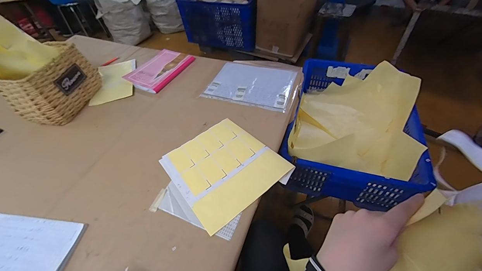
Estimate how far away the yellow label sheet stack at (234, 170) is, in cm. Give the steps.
Endpoints: (204, 229), (287, 160)
Actual span ≈ 28.9 cm
Span in pixels = √((287 - 204)² + (229 - 160)²) = 108 px
Focal length ≈ 220 px
Distance = focal length × actual span / span in pixels = 220 × 28.9 / 108 = 58.9 cm
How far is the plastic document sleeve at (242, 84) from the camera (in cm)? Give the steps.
Endpoints: (200, 96), (297, 72)
Actual span ≈ 37.3 cm
Span in pixels = √((297 - 200)² + (96 - 72)²) = 100 px
Distance = focal length × actual span / span in pixels = 220 × 37.3 / 100 = 82.1 cm
